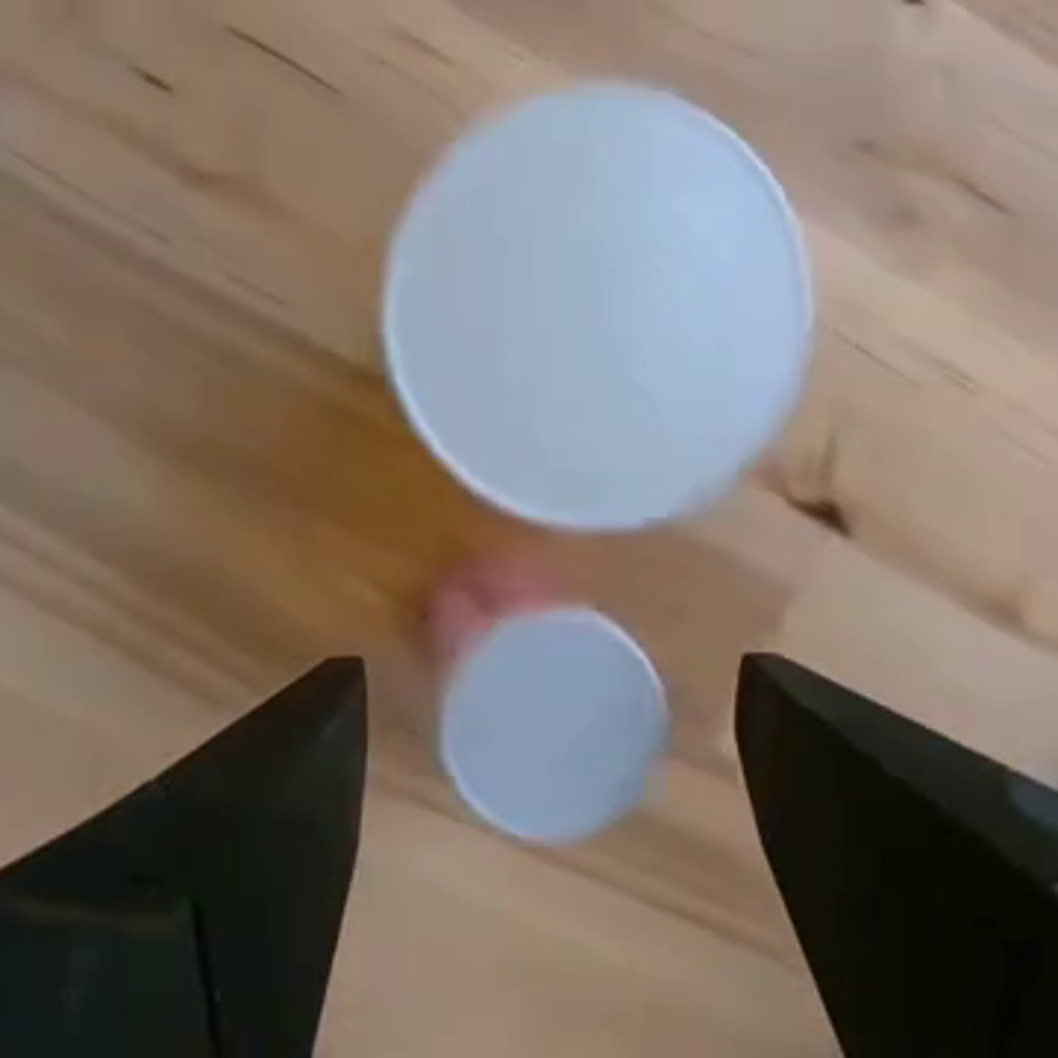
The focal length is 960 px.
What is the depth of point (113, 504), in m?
0.16
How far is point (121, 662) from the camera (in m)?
0.16
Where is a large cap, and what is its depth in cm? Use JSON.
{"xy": [598, 304], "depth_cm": 9.5}
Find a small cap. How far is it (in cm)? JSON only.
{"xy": [551, 724], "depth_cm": 11.2}
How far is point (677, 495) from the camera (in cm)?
9.8
